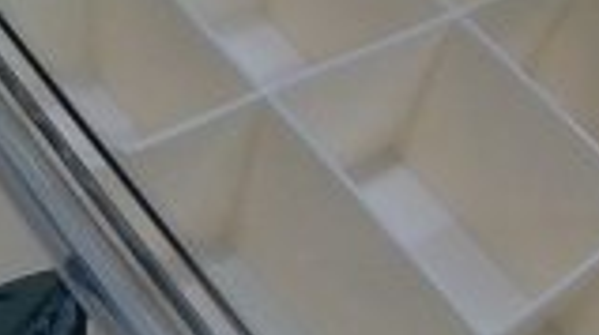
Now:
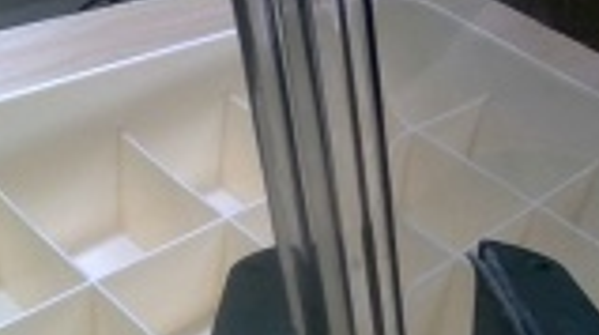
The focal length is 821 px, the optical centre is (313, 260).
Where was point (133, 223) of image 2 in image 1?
[284, 3]
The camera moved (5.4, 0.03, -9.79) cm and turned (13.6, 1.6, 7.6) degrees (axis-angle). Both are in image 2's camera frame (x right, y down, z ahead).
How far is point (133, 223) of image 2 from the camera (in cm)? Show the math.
Same point in image 1: (284, 3)
Lens distortion: small
Corrected for the turn = (284, 3) rotated by (-13.6, -1.6, -7.6) degrees = (243, 212)
Disparity in x = 243 - 133 = 110 px
Pixels from centre = 243 - 313 = -70 px
Depth = (focal length * move right - pixels from centre * move ahead) / disparity = (821 * 5.4 - (-70) * (-9.79)) / 110 = (4433.4 - 685.3) / 110 = 3748.1 / 110 = 34.1 cm
